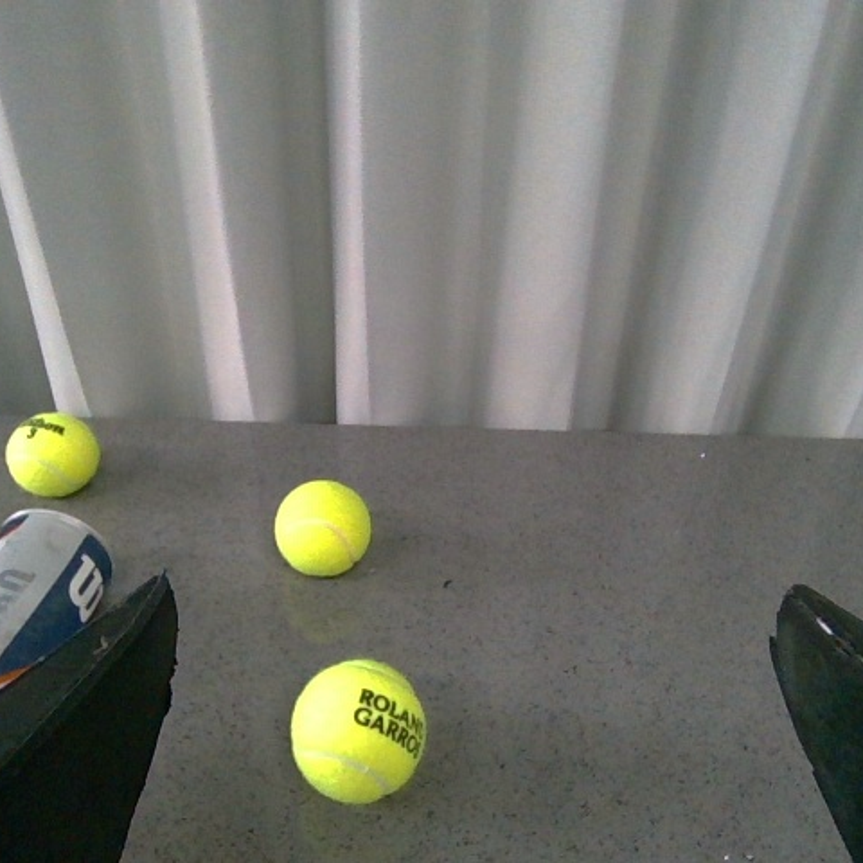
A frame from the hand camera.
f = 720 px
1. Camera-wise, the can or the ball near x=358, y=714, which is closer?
The ball, it seems.
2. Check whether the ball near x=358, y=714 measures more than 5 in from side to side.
no
